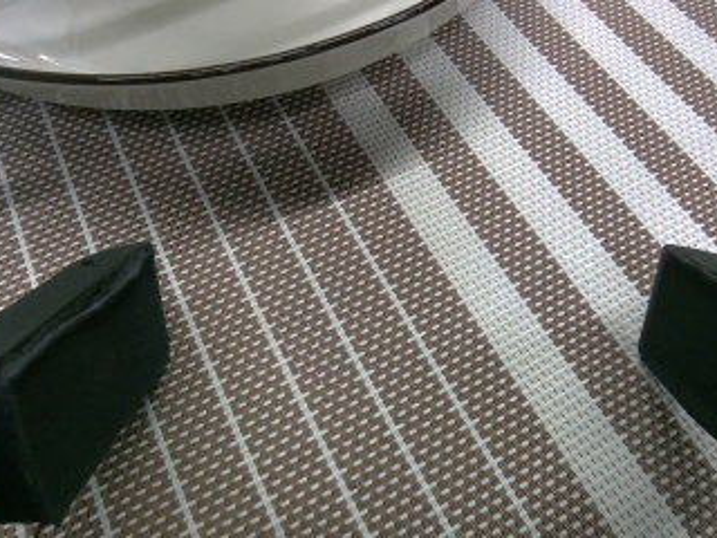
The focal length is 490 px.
Which one is deeper in the image, the surface at column 61, row 50 or the surface at column 339, row 368?
the surface at column 61, row 50

What distance is the surface at column 312, row 346 from the camera at? A rough figure will do. Write numbers in words.
ten centimetres

Which is nearer to the camera, would you say: the surface at column 299, row 400 or the surface at column 122, row 133?
the surface at column 299, row 400

Now find how far the surface at column 122, row 133 is from the surface at column 312, row 346. A rough figure will do. Write numbers in words.
seven centimetres

Say the depth of the surface at column 554, row 485. A rough figure will do. Write numbers in words.
eight centimetres

